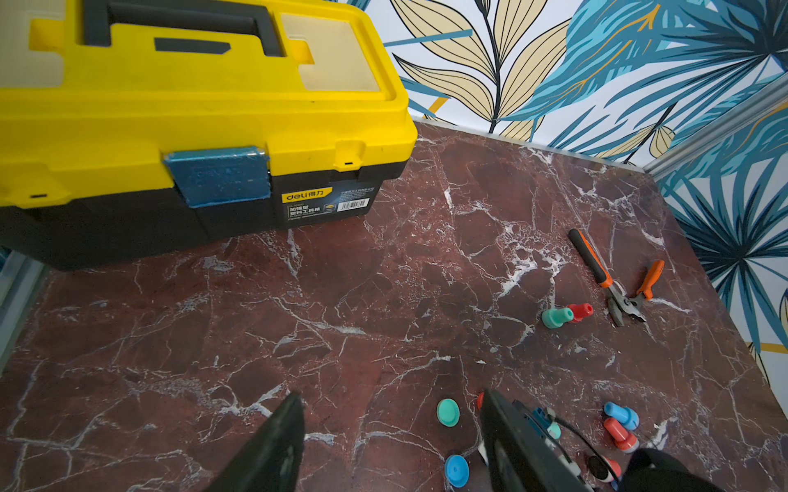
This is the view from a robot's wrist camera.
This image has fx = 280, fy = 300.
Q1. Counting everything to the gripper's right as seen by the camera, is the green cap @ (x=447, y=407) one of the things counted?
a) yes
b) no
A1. a)

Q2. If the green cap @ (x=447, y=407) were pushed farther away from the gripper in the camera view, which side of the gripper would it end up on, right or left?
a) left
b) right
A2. b)

